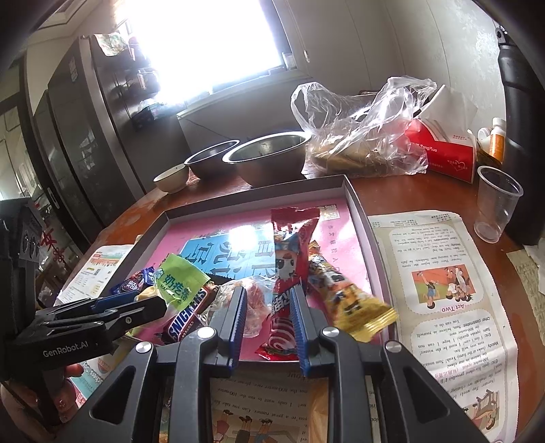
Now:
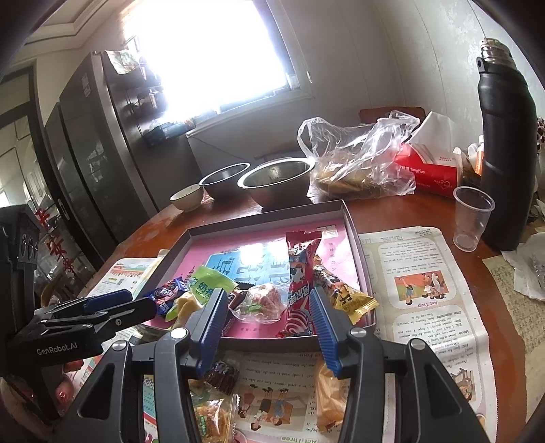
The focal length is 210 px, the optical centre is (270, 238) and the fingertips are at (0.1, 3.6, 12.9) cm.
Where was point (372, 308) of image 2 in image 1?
[391, 322]
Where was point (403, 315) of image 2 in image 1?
[424, 322]
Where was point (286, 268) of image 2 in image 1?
[273, 257]
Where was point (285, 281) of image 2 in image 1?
[272, 275]
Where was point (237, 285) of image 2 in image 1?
[209, 278]
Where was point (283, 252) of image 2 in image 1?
[270, 236]
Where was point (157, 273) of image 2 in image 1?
[126, 262]
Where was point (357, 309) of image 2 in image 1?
[368, 322]
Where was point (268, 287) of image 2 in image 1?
[246, 284]
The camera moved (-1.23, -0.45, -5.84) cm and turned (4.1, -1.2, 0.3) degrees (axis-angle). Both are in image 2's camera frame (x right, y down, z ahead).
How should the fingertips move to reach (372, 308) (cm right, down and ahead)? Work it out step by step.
In image 1: (391, 322)
Lens distortion: too large to triangulate
Depth by eye ~ 15.1 cm
Right of the camera ~ 8.4 cm
Down from the camera ~ 5.8 cm
From the fingertips = (right, down, depth) - fingertips = (8.4, 5.8, 15.1) - (0.1, 3.6, 12.9) = (8.3, 2.2, 2.2) cm
Between the fingers? no
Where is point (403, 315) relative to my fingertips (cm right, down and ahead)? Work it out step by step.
In image 1: (424, 322)
Lens distortion: too large to triangulate
Depth by eye ~ 17.3 cm
Right of the camera ~ 13.6 cm
Down from the camera ~ 7.9 cm
From the fingertips = (right, down, depth) - fingertips = (13.6, 7.9, 17.3) - (0.1, 3.6, 12.9) = (13.5, 4.3, 4.4) cm
Between the fingers? no
